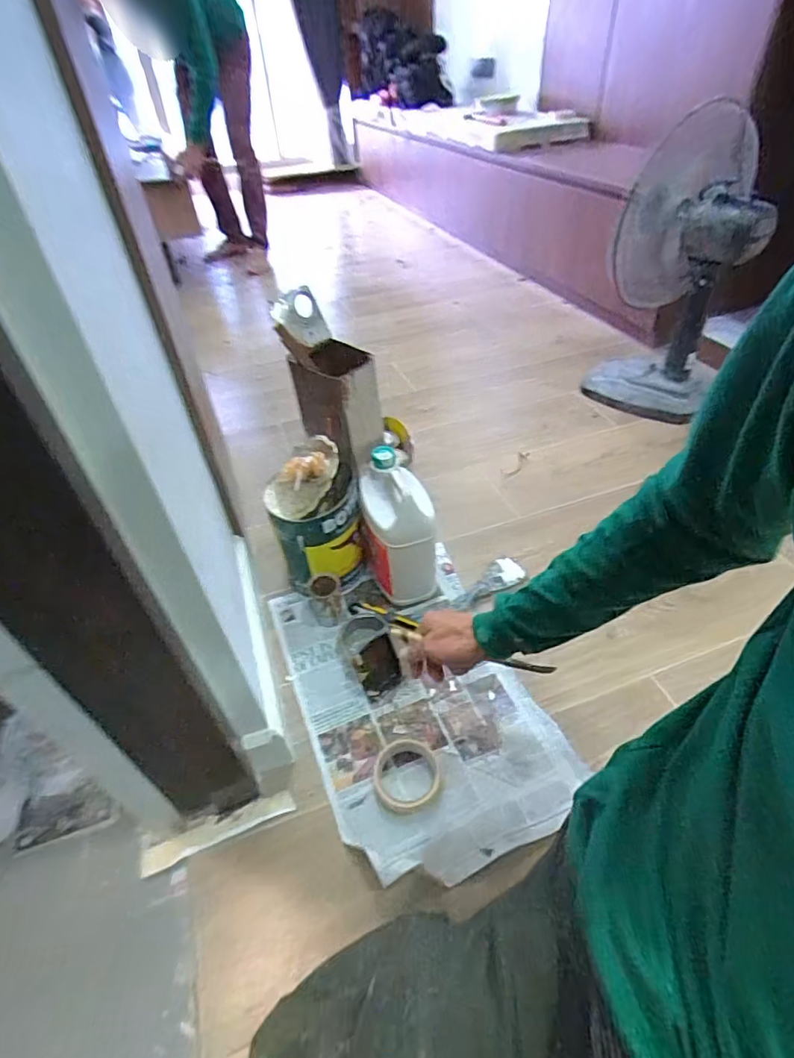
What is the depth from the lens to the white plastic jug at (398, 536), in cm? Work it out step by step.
Edge pixels: (388, 445), (410, 606)
Physical size across the view: about 28.7 cm
Size in pixels = sqrt((410 - 388)^2 + (606 - 445)^2) = 162 px
Focal length: about 520 px
Distance = focal length * physical size / size in pixels = 520 * 28.7 / 162 = 92.1 cm
